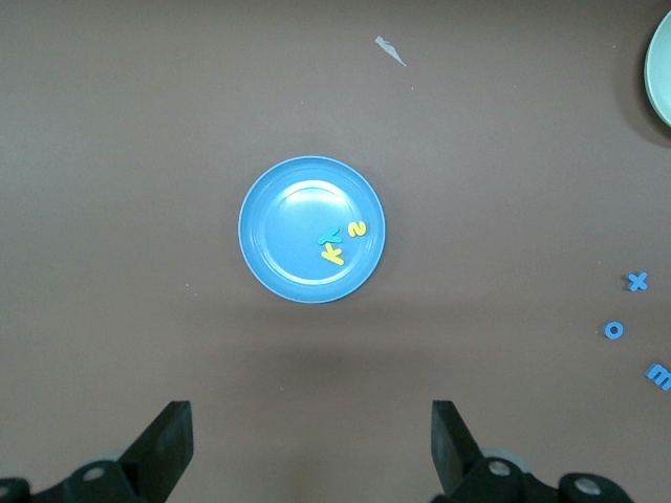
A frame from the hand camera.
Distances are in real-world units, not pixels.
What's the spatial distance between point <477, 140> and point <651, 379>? It's about 42.3 centimetres.
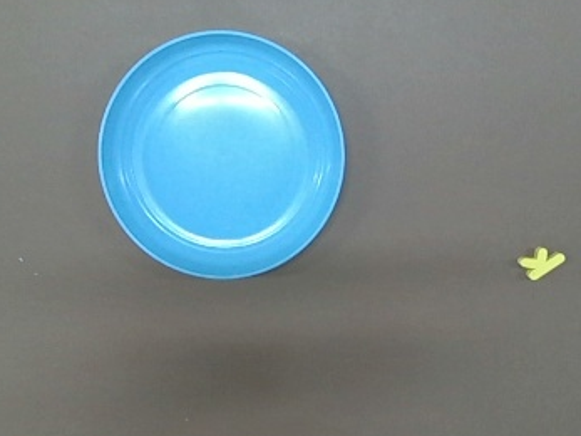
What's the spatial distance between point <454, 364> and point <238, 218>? It's about 22.7 centimetres.
